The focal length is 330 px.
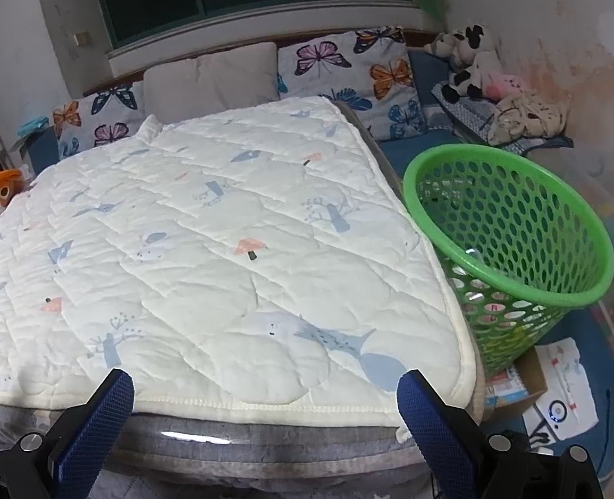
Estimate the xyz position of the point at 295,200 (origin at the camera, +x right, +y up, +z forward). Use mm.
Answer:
(-11, 51, 338)

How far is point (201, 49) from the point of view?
1733 mm

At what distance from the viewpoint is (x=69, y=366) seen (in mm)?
197

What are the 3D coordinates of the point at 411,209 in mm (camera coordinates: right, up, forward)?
(99, 39, 300)

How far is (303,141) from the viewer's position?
0.468m

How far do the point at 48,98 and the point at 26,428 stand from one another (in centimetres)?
191.6

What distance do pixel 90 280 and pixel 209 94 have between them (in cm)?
111.3

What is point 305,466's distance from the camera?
15.4 centimetres

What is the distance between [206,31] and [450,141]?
1.575 meters

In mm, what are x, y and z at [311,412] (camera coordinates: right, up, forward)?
(5, -93, 172)

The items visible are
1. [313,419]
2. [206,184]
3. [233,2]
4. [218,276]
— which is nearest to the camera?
[313,419]

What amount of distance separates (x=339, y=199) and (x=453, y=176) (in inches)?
7.47

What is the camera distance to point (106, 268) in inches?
11.36

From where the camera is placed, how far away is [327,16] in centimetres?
166.0

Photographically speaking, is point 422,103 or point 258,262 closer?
point 258,262

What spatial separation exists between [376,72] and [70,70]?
5.259 ft

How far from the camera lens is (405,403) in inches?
3.79

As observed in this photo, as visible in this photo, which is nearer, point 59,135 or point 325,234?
point 325,234

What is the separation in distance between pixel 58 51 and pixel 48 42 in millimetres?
89

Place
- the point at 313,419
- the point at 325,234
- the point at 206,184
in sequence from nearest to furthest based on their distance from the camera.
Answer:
the point at 313,419 < the point at 325,234 < the point at 206,184

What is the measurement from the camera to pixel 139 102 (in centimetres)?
119.2

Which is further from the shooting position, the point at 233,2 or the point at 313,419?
the point at 233,2

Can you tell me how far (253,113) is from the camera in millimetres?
634
